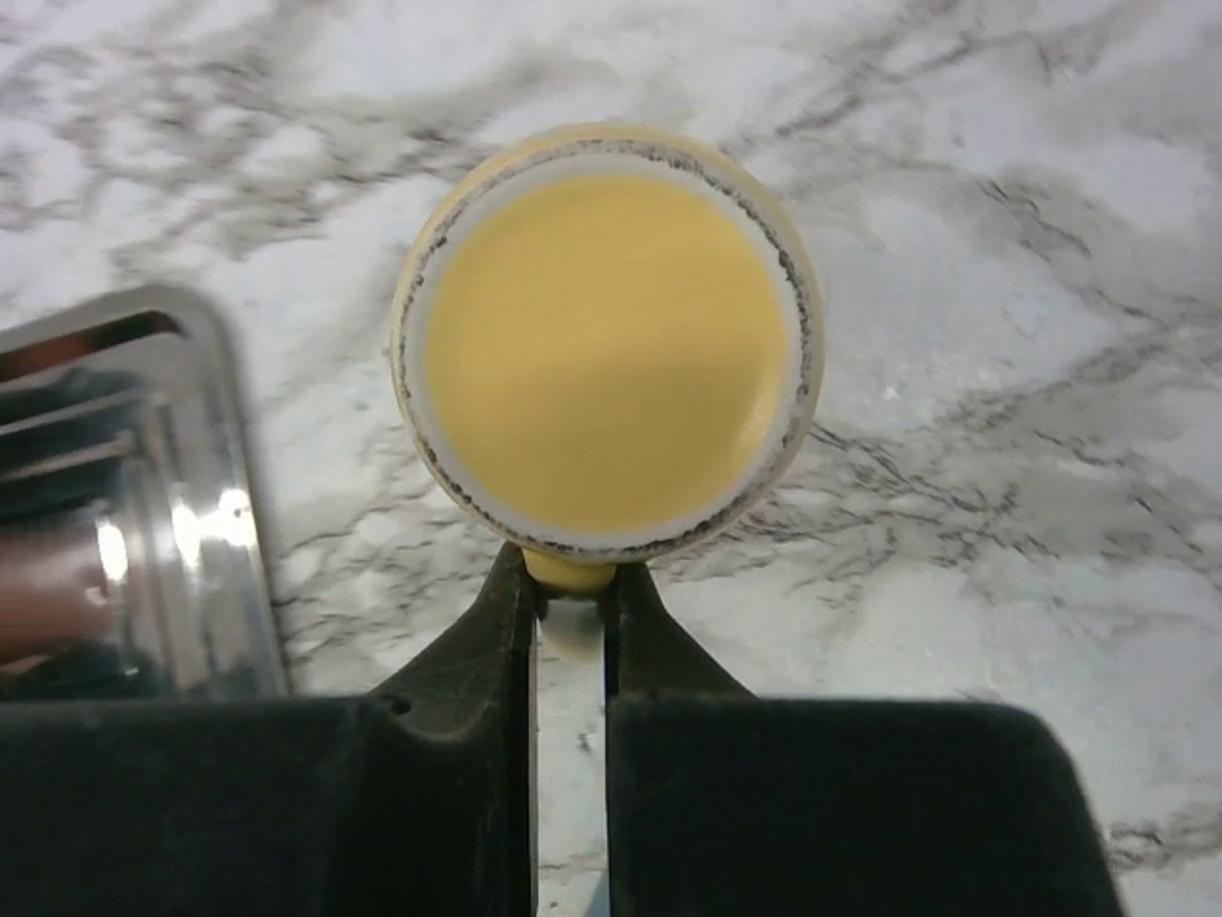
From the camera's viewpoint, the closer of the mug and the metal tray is the mug.
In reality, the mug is 2 inches wide.
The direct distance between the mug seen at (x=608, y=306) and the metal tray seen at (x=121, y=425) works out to 14 inches.
